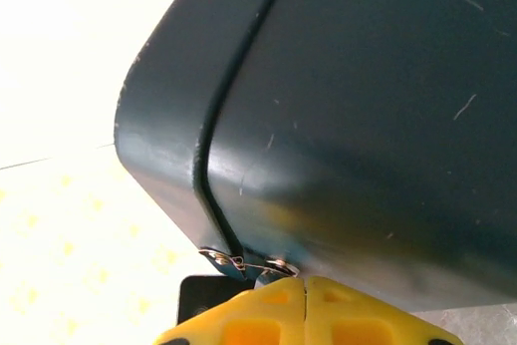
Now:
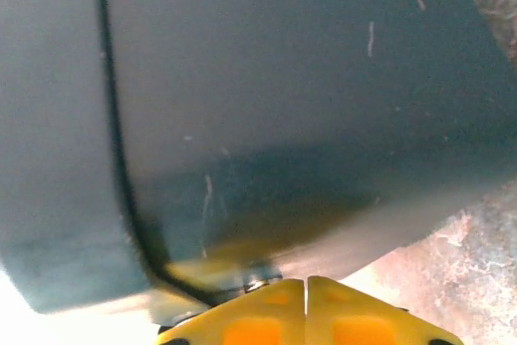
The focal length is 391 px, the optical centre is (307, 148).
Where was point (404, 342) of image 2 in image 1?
on the gripper
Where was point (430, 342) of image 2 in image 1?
on the gripper
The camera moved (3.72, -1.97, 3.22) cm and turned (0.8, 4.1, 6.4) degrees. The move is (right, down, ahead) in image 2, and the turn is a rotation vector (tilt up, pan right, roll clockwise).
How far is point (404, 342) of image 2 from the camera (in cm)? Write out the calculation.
Match in image 1: it moves with the camera, so can't triangulate
Depth ≈ 6.3 cm
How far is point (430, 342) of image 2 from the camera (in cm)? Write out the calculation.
Match in image 1: it moves with the camera, so can't triangulate
Depth ≈ 6.3 cm
